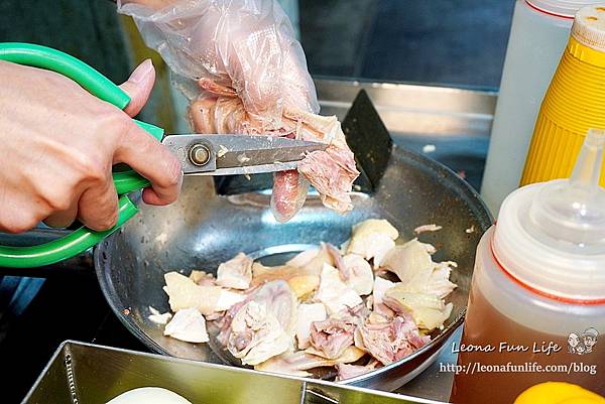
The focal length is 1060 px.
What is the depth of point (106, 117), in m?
0.523
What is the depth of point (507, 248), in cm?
49.5
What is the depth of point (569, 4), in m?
0.637
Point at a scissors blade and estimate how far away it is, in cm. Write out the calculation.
Location: (237, 152)
Edge pixels: (162, 142), (324, 148)
Size in pixels = √((324 - 162)² + (148 - 142)²) = 162 px
Actual size ≈ 9.4 cm
Distance from the camera = focal length × actual size / size in pixels = 1060 × 9.4 / 162 = 61.5 cm
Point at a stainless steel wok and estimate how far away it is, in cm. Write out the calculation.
Location: (273, 241)
Edge pixels: (95, 265), (488, 226)
Size in pixels = √((488 - 95)² + (265 - 226)²) = 395 px
Actual size ≈ 27.6 cm
Distance from the camera = focal length × actual size / size in pixels = 1060 × 27.6 / 395 = 74.1 cm
